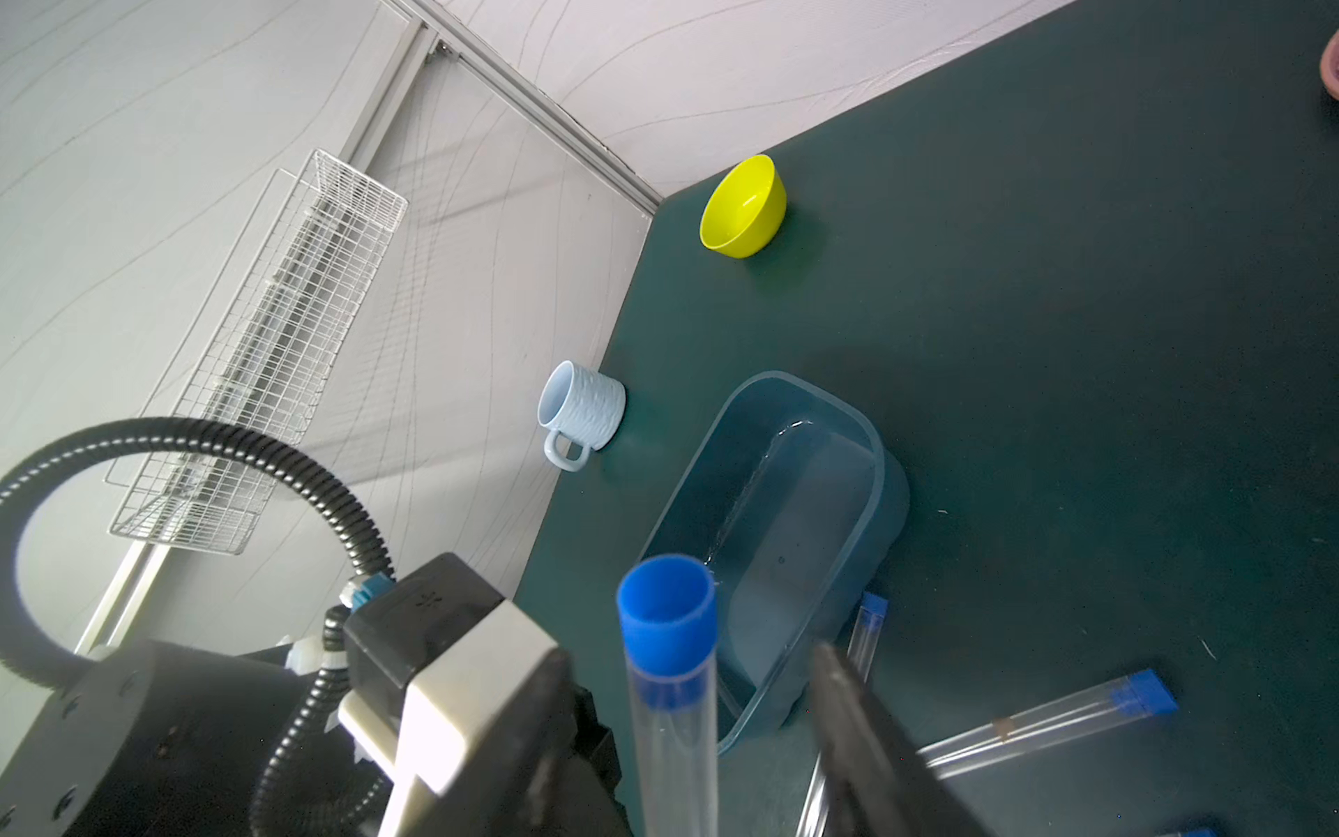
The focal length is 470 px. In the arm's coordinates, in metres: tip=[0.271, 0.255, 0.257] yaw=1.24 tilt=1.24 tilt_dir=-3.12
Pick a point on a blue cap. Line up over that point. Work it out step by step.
Blue cap: at (1141, 699)
Going straight down, the gripper lands at: (1049, 739)
Error right in the picture: about 0.042 m
Error up in the picture: about 0.013 m
Picture right, in the arm's axes = (cos(yaw), sin(yaw)) = (cos(1.24), sin(1.24)) = (0.325, 0.946)
Picture up, in the arm's axes = (-sin(yaw), cos(yaw)) = (-0.946, 0.325)
Move = error right * picture right + error up * picture up = 0.042 * (0.325, 0.946) + 0.013 * (-0.946, 0.325) = (0.001, 0.044) m
Goal = tip + move = (0.271, 0.255) + (0.001, 0.044) = (0.272, 0.299) m
Distance to move = sqrt(0.001^2 + 0.044^2) = 0.044 m
Lined up before moving (within 0.02 m)? 0.044 >= 0.02, so no
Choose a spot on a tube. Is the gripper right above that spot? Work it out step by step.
Tube: at (872, 614)
Going straight down, the gripper lands at: (1049, 739)
Error right in the picture: about -0.074 m
Error up in the picture: about 0.068 m
Picture right, in the arm's axes = (cos(yaw), sin(yaw)) = (cos(1.24), sin(1.24)) = (0.325, 0.946)
Picture up, in the arm's axes = (-sin(yaw), cos(yaw)) = (-0.946, 0.325)
Move = error right * picture right + error up * picture up = -0.074 * (0.325, 0.946) + 0.068 * (-0.946, 0.325) = (-0.088, -0.048) m
Goal = tip + move = (0.271, 0.255) + (-0.088, -0.048) = (0.183, 0.207) m
Distance to move = sqrt((-0.088)^2 + (-0.048)^2) = 0.100 m
Lined up (within 0.02 m)? 0.100 >= 0.02, so no
